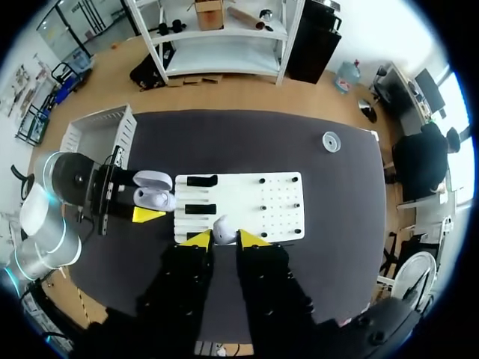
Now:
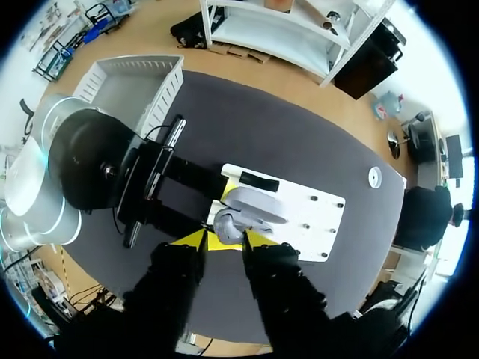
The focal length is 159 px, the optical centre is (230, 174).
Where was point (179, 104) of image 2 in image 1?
[137, 141]
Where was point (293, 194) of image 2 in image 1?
[236, 182]
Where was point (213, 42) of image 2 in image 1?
[169, 77]
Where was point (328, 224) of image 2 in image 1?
[288, 200]
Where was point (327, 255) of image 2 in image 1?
[301, 230]
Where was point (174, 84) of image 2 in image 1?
[128, 127]
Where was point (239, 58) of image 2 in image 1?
[196, 85]
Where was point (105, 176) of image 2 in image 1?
[78, 182]
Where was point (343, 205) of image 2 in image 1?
[298, 178]
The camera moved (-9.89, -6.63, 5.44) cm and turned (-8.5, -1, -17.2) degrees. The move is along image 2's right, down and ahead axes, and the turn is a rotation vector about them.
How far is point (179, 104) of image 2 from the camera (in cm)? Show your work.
Same point in image 1: (137, 141)
Lens distortion: too large to triangulate
Depth by eye ≈ 31.7 cm
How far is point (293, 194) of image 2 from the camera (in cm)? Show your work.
Same point in image 1: (236, 182)
Lens distortion: small
Without the rotation = (236, 182) rotated by (8.5, 1, 17.2) degrees = (240, 161)
Disparity in x = 240 - 293 = -53 px
Pixels from centre = 240 - 230 = 10 px
Depth = (focal length × move right - pixels from centre × move ahead) / disparity = (159 × (-9.89) - 10 × 5.44) / (-53) = (-1572.51 - 54.4) / (-53) = -1626.91 / (-53) = 30.7 cm
